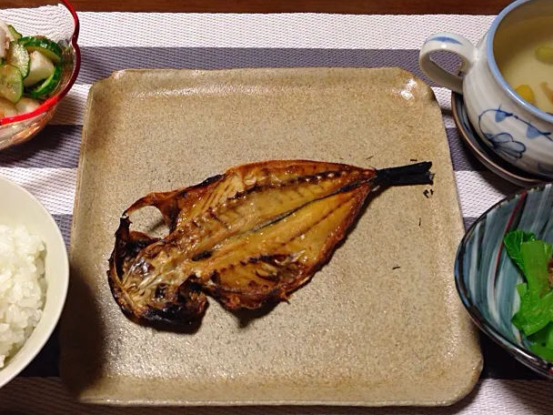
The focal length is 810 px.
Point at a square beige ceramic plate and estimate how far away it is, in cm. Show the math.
Position in the image: (345, 301)
Opposite edges: (79, 192), (454, 294)
Apparent size = √((454 − 79)² + (294 − 192)²) = 389 px
Physical size ≈ 19.6 cm
Distance from the camera = focal length × physical size ÷ apparent size = 810 × 19.6 ÷ 389 = 40.8 cm
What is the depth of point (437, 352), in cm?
39.2
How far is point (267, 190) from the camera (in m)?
0.413
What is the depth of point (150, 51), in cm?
48.4
